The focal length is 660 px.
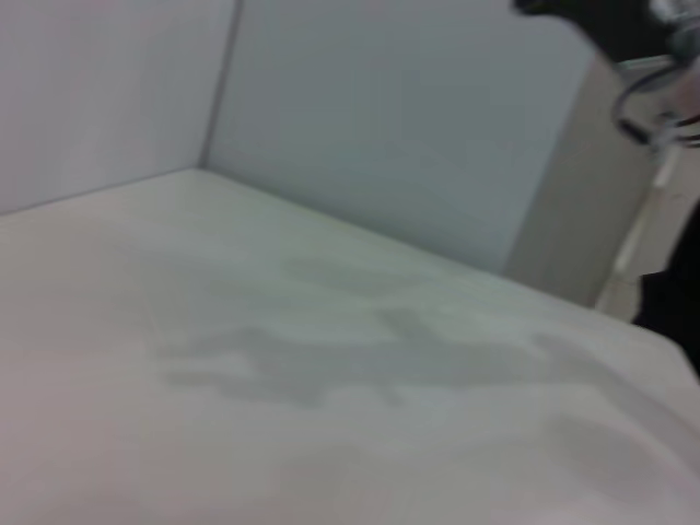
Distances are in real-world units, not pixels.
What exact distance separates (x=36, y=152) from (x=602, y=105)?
1333 mm

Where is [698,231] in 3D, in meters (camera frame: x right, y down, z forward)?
(0.515, -0.050, 0.975)

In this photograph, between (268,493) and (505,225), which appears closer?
(268,493)

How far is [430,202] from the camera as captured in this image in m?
0.779

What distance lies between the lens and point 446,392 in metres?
0.458

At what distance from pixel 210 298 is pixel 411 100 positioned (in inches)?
14.90

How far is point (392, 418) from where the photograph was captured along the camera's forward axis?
1.331 ft

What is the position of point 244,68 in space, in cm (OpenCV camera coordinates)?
(-11.3, -22.7, 76.8)

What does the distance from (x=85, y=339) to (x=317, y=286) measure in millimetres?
223

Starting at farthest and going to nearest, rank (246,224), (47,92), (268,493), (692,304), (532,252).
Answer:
1. (532,252)
2. (692,304)
3. (246,224)
4. (47,92)
5. (268,493)

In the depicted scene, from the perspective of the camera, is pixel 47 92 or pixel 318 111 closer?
pixel 47 92

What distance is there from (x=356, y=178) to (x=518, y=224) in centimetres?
19.6

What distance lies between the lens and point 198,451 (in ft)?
1.069

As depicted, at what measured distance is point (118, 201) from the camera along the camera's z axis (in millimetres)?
618

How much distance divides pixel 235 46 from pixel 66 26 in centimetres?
28.6

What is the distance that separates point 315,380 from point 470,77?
44.9 cm

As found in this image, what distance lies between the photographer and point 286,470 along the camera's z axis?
0.331 meters

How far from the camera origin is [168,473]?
30.6cm

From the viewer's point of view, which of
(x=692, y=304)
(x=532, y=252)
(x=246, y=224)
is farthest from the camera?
(x=532, y=252)

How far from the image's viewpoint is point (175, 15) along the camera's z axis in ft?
2.082

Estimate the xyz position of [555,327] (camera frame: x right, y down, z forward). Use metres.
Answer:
(0.207, 0.060, 0.652)

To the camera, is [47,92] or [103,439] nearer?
[103,439]

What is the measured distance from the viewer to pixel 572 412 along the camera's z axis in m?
0.486
